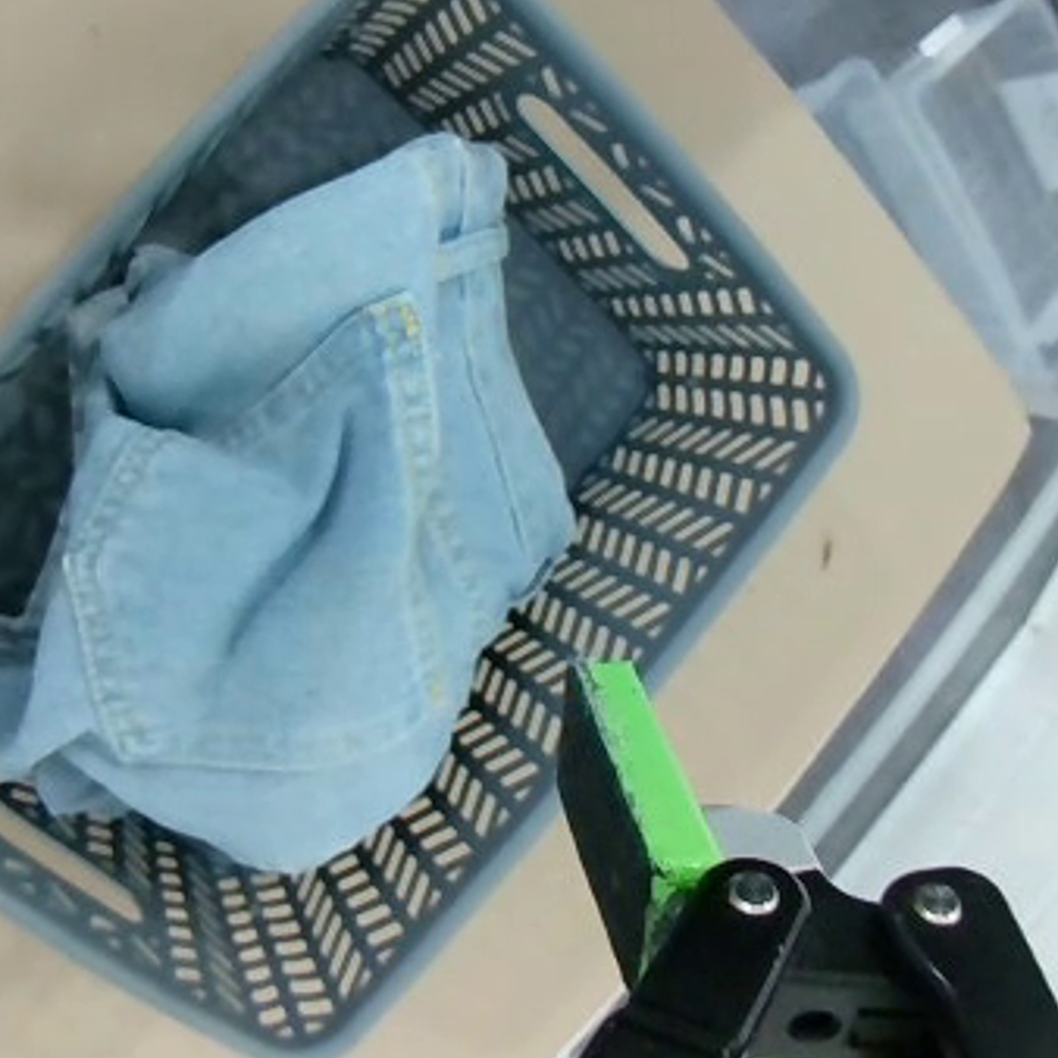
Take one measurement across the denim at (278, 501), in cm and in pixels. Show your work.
Real size ~ 26.1 cm
Endpoints: (80, 812), (498, 158)
Apparent size = sqrt((498 - 80)**2 + (812 - 158)**2) = 776 px
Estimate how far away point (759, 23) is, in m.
1.431
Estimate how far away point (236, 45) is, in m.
0.407
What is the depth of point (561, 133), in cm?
36.4
